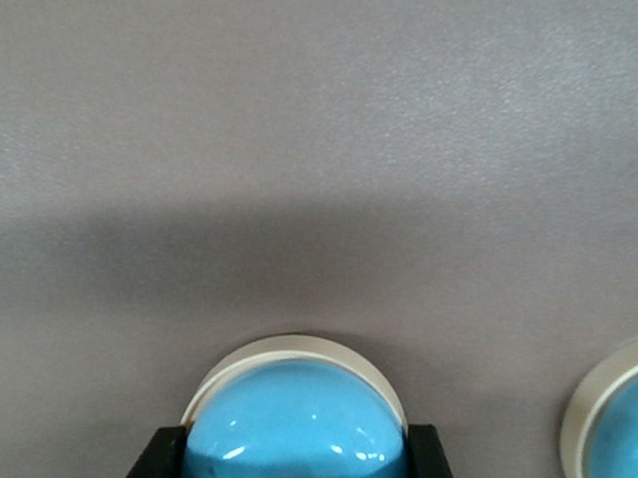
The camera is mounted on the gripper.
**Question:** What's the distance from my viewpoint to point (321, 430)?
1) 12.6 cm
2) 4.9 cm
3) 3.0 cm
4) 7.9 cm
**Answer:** 1) 12.6 cm

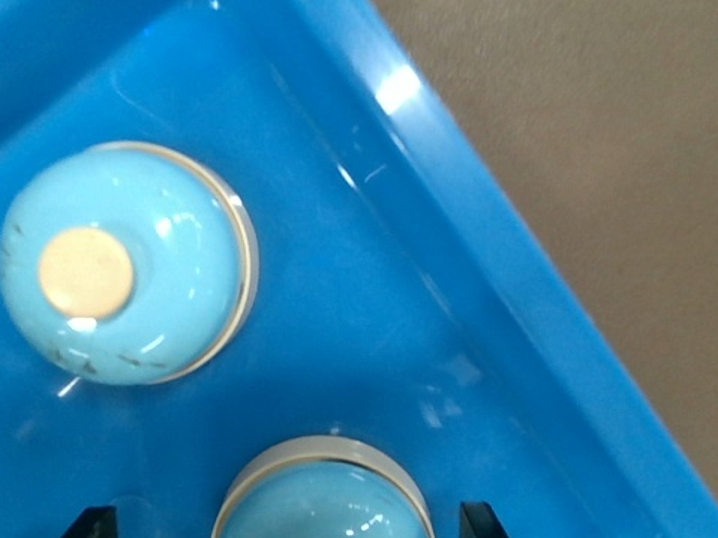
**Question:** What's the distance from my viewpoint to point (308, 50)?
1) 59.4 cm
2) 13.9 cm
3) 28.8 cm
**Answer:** 2) 13.9 cm

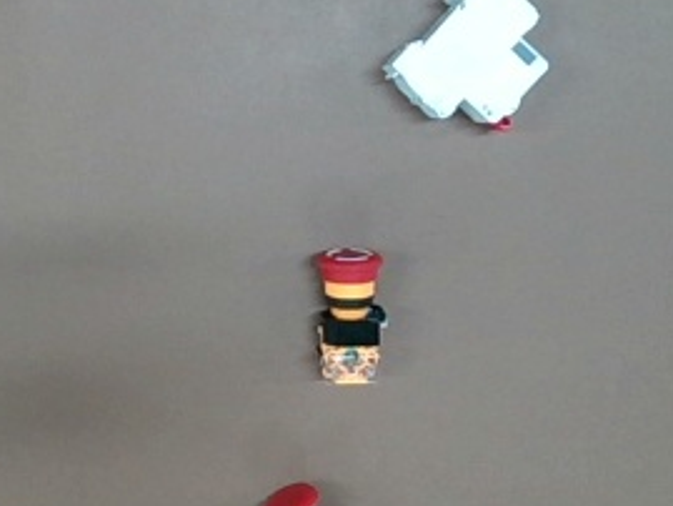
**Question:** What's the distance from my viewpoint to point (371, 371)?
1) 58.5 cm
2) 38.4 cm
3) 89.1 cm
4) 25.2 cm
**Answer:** 1) 58.5 cm

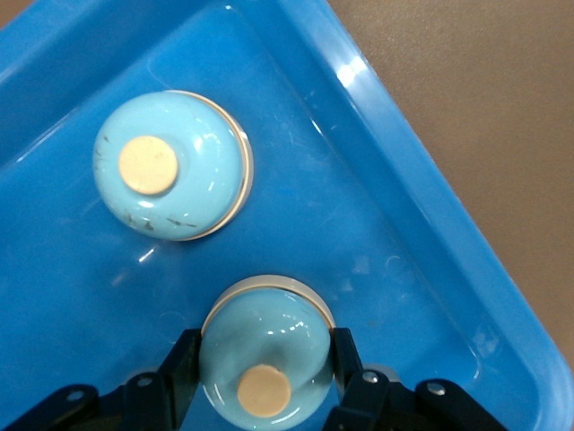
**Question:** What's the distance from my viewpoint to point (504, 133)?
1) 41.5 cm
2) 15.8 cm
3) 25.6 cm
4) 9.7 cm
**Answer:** 2) 15.8 cm

